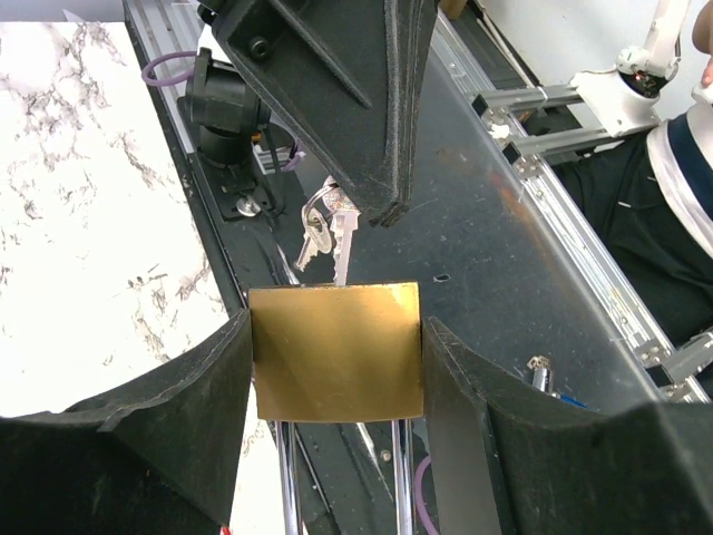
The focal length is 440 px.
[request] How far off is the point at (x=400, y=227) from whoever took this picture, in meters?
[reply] 0.614m.
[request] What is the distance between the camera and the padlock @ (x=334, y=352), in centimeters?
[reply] 13.9cm.
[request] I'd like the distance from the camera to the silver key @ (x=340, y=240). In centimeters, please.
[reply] 15.0cm.
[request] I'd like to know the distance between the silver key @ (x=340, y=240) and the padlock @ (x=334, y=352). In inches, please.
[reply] 1.5in.
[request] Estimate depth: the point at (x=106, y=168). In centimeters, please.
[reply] 51.4cm.
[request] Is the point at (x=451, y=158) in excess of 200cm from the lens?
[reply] No.
